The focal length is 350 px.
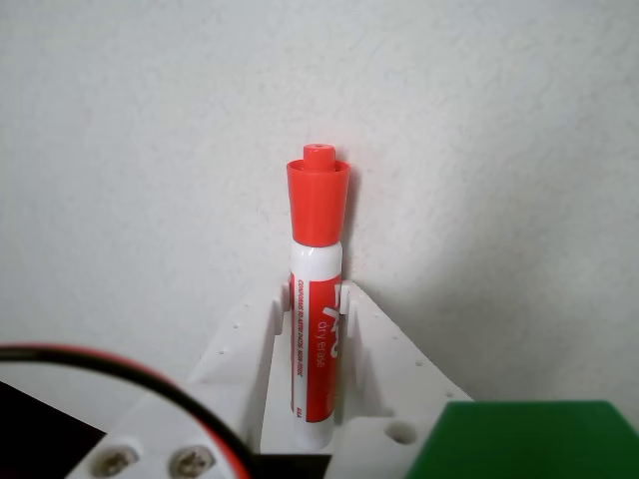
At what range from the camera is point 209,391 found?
0.078m

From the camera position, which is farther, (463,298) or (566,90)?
(463,298)

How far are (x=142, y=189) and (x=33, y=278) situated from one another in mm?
106

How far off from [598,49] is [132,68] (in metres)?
0.154

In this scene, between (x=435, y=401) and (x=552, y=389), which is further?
(x=552, y=389)

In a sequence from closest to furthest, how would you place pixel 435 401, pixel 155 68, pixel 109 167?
pixel 435 401
pixel 155 68
pixel 109 167

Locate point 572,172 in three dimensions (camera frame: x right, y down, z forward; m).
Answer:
(0.078, -0.022, 0.106)

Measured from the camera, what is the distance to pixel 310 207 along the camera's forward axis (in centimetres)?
11.4

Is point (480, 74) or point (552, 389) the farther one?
point (552, 389)

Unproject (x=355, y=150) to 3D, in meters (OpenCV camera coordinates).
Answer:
(0.013, -0.033, 0.122)

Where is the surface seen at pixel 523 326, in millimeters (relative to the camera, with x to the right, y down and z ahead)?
(76, 31, 129)

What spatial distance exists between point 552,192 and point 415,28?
0.066 metres

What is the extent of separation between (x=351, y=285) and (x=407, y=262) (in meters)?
0.023

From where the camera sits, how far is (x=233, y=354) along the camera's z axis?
0.303 feet

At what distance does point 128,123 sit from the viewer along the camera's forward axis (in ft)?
0.466

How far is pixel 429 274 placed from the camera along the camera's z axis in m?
0.132

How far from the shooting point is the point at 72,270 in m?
0.186

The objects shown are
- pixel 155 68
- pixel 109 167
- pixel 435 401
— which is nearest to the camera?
pixel 435 401

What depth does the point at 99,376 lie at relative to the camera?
0.214m

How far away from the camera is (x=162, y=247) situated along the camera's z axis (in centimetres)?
16.3

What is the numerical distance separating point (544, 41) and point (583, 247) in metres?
0.065

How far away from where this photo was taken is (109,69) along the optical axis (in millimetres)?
135
